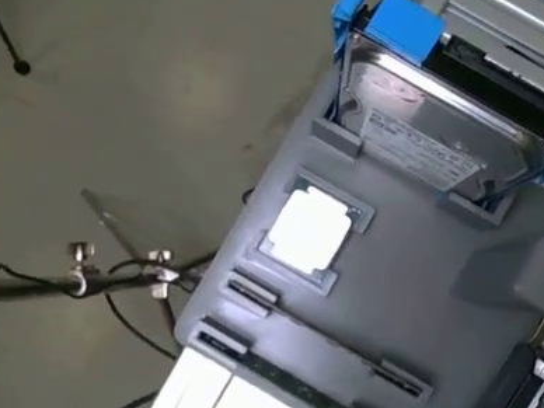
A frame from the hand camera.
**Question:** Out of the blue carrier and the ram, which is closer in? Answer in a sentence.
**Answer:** Comparing the blue carrier and the ram, the smaller distance from the camera belongs to the blue carrier.

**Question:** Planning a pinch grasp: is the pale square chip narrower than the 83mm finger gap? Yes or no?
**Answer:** Yes.

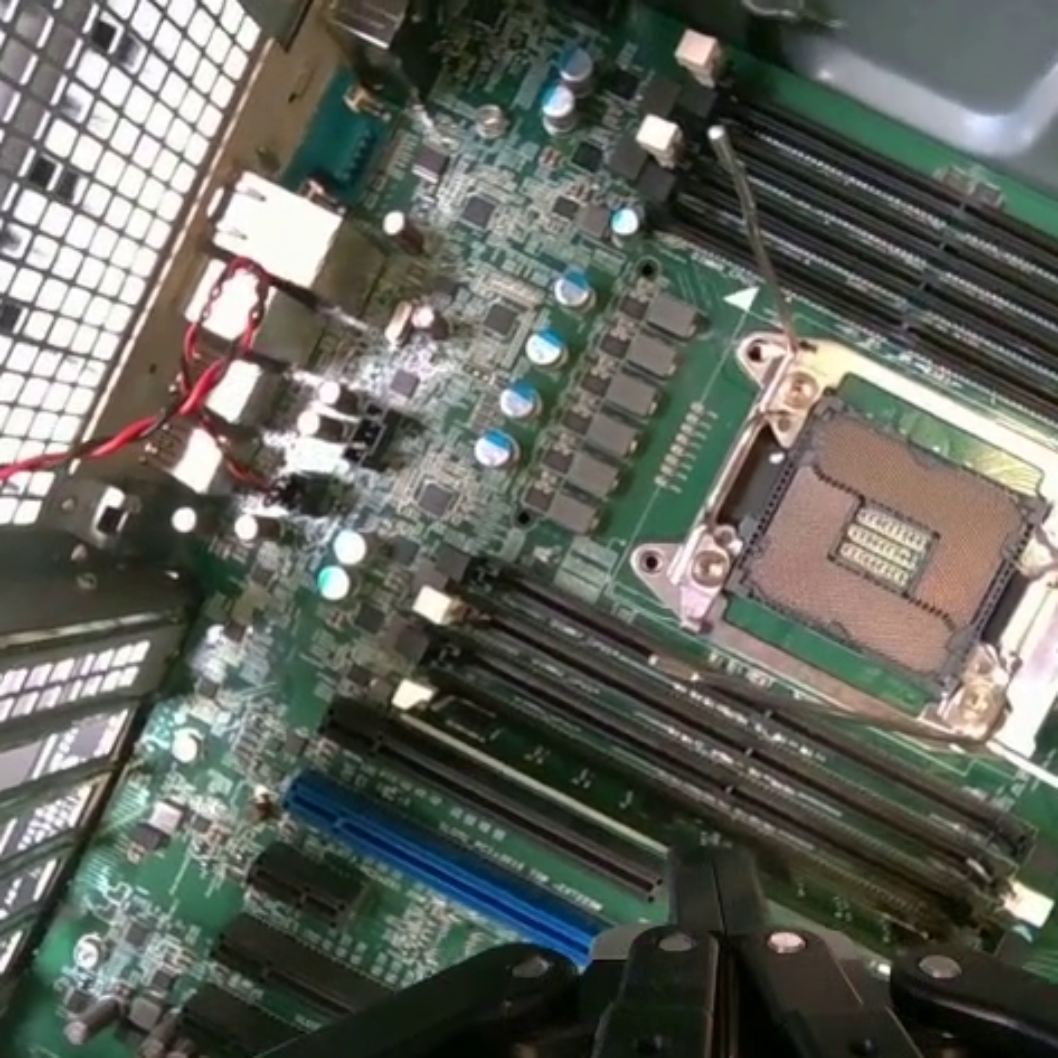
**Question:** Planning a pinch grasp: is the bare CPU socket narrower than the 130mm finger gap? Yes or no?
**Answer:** Yes.

